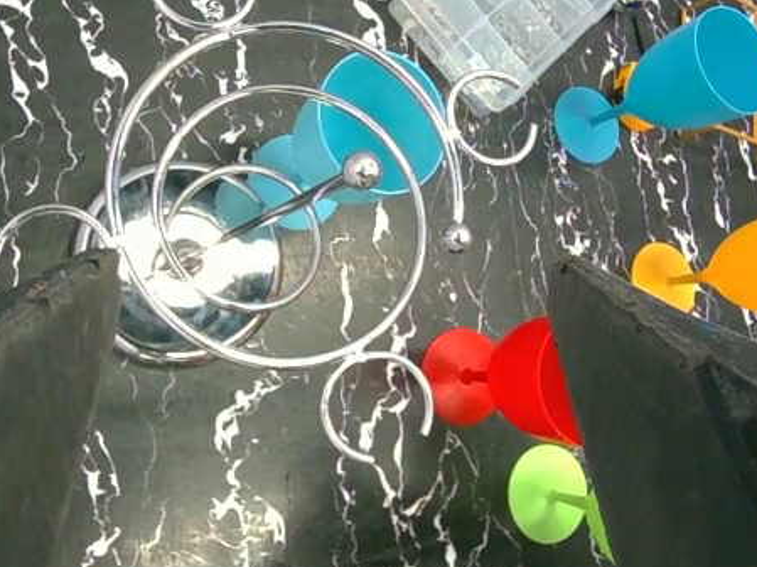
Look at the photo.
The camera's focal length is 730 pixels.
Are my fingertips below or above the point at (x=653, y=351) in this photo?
Above
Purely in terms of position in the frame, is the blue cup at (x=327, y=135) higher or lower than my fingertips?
Higher
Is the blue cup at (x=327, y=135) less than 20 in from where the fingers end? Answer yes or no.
Yes
